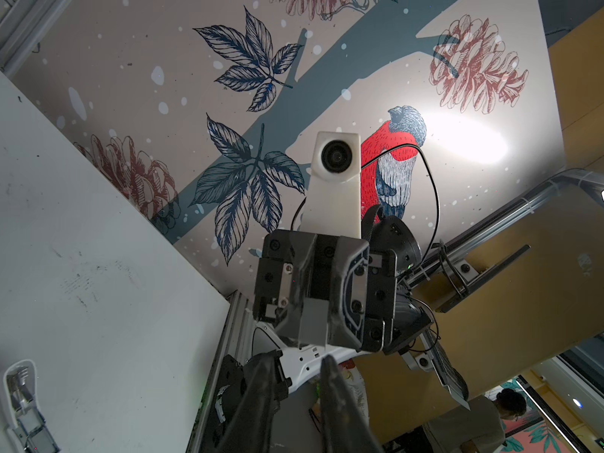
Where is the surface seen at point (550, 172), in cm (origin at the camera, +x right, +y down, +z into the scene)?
(66.0, -13.5, 69.1)

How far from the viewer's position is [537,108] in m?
0.609

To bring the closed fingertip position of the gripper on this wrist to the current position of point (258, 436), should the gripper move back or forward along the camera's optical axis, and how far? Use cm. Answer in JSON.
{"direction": "back", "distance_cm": 3.4}

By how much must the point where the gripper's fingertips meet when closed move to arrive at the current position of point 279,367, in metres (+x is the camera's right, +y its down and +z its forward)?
(-0.037, 0.183, 0.359)

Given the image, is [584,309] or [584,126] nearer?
[584,126]

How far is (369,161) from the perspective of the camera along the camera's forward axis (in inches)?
24.66

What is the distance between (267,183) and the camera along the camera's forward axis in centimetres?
63.9

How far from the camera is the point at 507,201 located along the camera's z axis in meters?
0.720

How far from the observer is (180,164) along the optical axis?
616mm

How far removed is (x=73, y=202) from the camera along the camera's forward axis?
0.465 metres

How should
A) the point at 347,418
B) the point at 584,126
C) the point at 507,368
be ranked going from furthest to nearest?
the point at 507,368
the point at 584,126
the point at 347,418

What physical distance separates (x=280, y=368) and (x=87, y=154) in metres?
0.646

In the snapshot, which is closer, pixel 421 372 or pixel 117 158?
pixel 117 158

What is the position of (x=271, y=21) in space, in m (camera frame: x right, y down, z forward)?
(-0.061, -0.387, 0.506)

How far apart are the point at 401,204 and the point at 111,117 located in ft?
2.416

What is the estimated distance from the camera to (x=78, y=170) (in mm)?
515

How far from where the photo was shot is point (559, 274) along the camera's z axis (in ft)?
2.942

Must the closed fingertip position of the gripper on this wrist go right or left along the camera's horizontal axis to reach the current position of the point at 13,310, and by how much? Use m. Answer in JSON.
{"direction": "left", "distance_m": 0.359}

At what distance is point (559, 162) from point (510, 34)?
1.173 ft

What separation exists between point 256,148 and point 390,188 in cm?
35.2

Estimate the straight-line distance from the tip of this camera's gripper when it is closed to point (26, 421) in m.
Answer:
0.365

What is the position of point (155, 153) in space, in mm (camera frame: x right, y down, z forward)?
(-355, -166, 606)

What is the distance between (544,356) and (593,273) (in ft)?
1.146

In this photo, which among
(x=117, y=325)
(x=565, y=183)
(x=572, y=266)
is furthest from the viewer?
(x=572, y=266)

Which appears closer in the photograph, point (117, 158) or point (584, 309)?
point (117, 158)

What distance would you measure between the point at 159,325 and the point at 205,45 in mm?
535

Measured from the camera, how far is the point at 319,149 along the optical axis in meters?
0.179
